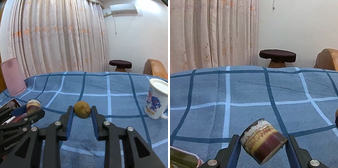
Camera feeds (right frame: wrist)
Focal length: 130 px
Query: Checking: how far is the tilted brown-and-cream cup seen at 262,143 from my camera right now (centimeters)? No need to be exact.
Result: 9 cm
Query: Point 265,97 and point 267,116: which of them is farther from the lens?
Result: Point 265,97
Query: Which is nearest the camera out of point 231,144 and point 288,42?
Result: Point 231,144
Query: Compute the norm of the vector from point 267,116 to the tilted brown-and-cream cup seen at 262,143. I need it in centimeters. No need to be exact.
Result: 17 cm
Query: i need the depth for point 269,36
I need it in centimeters. No need to be exact.
Result: 245 cm
Query: nearer the camera? point 254,105 or point 321,37
Result: Point 254,105
Query: Kindly provide the distance between point 254,105 and point 321,37. I need it in centimeters. No need to be exact.
Result: 242 cm
